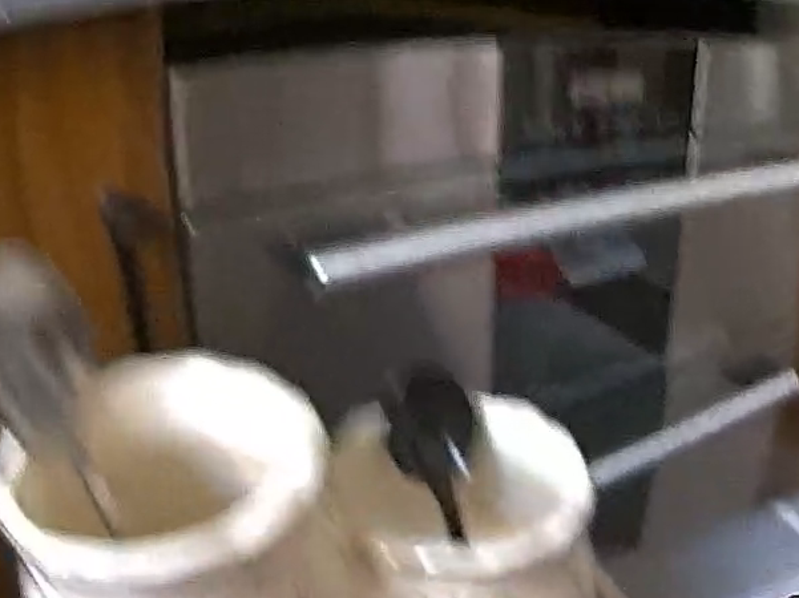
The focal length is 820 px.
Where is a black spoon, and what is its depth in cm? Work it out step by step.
Pixel: (428, 416)
Opposite edges: (390, 454), (471, 454)
Span in pixels = 471 - 390 = 81 px
Real span ≈ 2.7 cm
Distance = focal length · real span / span in pixels = 820 · 2.7 / 81 = 27.3 cm
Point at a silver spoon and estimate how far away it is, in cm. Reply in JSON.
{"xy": [21, 332], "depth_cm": 18.7}
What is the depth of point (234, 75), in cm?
38.5
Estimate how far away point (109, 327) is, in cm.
40.6
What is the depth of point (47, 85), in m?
0.335
